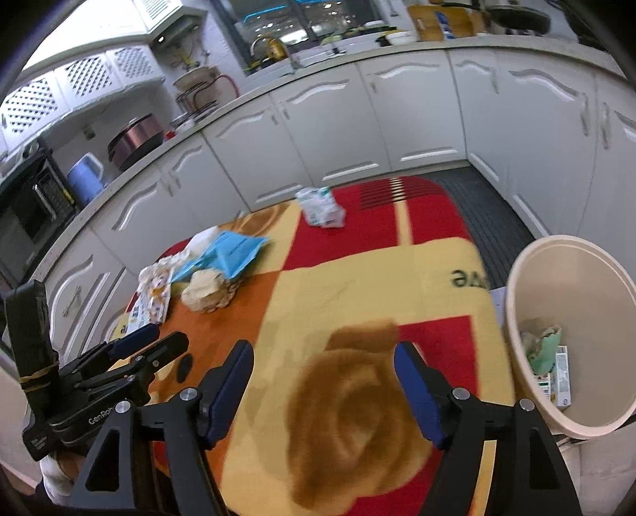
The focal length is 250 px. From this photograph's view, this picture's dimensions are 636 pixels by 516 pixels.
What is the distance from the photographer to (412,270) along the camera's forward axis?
0.195 metres

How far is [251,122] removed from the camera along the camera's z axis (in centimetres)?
105.6

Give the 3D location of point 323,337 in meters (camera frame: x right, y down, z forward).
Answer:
(0.003, 0.043, 0.188)

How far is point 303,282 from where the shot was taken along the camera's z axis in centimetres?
23.6

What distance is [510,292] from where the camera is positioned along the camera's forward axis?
201mm

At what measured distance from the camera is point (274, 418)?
0.157 m

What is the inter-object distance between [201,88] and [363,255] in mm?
1974

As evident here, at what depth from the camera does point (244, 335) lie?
8.73 inches

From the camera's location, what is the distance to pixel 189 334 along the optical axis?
0.835 ft

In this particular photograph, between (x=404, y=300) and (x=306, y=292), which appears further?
(x=306, y=292)

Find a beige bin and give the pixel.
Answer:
(572,330)

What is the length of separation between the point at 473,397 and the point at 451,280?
0.125 meters

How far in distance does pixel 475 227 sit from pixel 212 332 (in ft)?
3.260

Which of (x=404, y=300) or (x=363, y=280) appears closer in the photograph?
(x=404, y=300)

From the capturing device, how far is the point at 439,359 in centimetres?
14.2

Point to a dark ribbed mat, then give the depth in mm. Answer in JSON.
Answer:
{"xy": [485, 214], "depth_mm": 850}

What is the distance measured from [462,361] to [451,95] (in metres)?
1.330

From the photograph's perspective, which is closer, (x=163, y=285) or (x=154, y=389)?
(x=154, y=389)

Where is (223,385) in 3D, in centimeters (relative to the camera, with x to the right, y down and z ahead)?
(-3.5, 3.8, 7.9)
